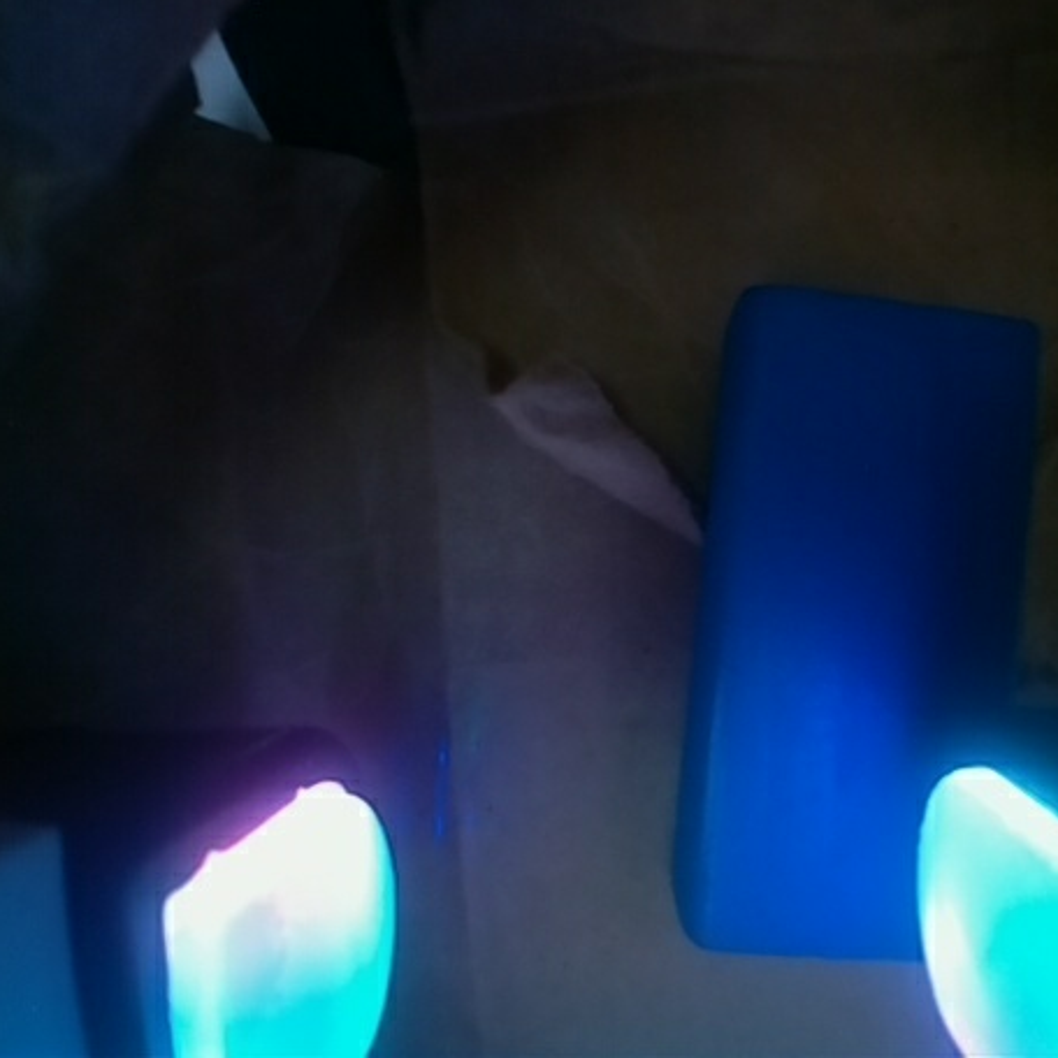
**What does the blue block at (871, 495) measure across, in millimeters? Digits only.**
30

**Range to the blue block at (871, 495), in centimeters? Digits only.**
7.1

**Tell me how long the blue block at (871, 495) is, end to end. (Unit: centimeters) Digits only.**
6.2

